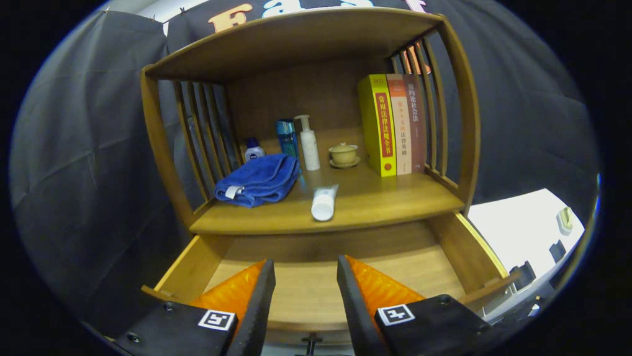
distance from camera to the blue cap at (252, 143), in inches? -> 23 in.
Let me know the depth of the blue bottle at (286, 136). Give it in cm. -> It's about 54 cm away.
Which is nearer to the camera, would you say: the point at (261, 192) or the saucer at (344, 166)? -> The point at (261, 192), it seems.
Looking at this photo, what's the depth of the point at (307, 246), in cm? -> Somewhere near 43 cm.
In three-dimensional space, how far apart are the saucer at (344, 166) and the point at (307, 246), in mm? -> Straight line: 268 mm.
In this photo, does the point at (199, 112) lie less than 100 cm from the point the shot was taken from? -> yes
